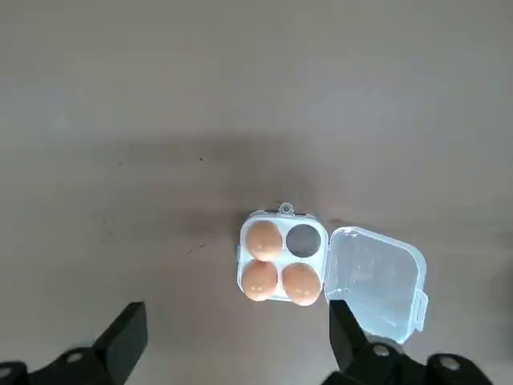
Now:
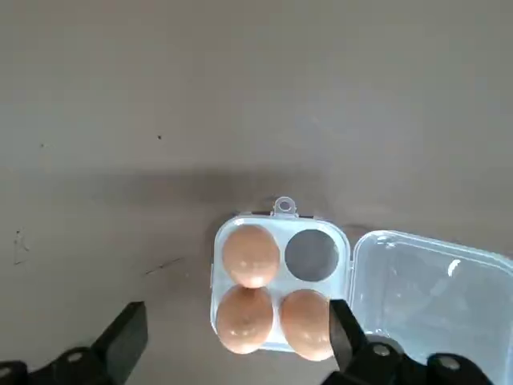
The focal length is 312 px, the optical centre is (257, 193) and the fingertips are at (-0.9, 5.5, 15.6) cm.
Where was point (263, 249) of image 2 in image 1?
[272, 236]
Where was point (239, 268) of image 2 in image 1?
[256, 249]
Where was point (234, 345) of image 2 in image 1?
[253, 296]
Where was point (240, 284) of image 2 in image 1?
[256, 259]
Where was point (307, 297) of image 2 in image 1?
[299, 267]
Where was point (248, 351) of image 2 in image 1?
[261, 299]
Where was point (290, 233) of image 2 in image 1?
[289, 226]
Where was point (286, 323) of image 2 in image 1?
[286, 283]
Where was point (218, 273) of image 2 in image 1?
[243, 252]
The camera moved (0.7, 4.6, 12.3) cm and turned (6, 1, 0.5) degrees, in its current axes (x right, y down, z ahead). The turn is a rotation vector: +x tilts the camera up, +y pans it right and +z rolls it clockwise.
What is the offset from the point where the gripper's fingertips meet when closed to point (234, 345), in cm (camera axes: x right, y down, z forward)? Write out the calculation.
Same point in image 1: (253, 296)
Lens distortion: small, but the shift is too small to rely on once the turn is undone
Depth by eye ≈ 21.4 cm
Right of the camera = (x - centre x) × depth / focal length = (234 - 257) × 21.4 / 312 = -1.6 cm
Down from the camera = (y - centre y) × depth / focal length = (345 - 193) × 21.4 / 312 = 10.4 cm
From the fingertips = (right, down, depth) - fingertips = (-1.6, 10.4, 21.4) - (-0.9, 5.5, 15.6) = (-0.7, 4.9, 5.8) cm
Between the fingers? no
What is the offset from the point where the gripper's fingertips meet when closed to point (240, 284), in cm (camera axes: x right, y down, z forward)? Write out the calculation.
Same point in image 1: (256, 259)
Lens distortion: small, but the shift is too small to rely on once the turn is undone
Depth by eye ≈ 21.4 cm
Right of the camera = (x - centre x) × depth / focal length = (240 - 257) × 21.4 / 312 = -1.2 cm
Down from the camera = (y - centre y) × depth / focal length = (284 - 193) × 21.4 / 312 = 6.2 cm
From the fingertips = (right, down, depth) - fingertips = (-1.2, 6.2, 21.4) - (-0.9, 5.5, 15.6) = (-0.3, 0.7, 5.8) cm
Between the fingers? no
